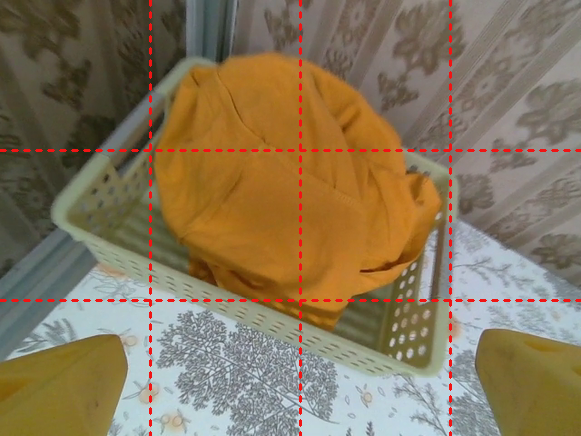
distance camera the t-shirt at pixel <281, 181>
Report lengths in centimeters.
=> 27.9
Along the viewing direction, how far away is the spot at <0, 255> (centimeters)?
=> 31.1
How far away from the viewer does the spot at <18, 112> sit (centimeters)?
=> 25.4
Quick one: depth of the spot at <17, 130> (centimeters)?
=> 26.1
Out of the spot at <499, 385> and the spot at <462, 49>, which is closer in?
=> spot at <499, 385>
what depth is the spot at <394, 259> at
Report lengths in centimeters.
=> 31.5
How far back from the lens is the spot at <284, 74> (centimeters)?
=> 29.3
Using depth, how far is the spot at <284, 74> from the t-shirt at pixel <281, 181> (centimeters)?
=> 9.2
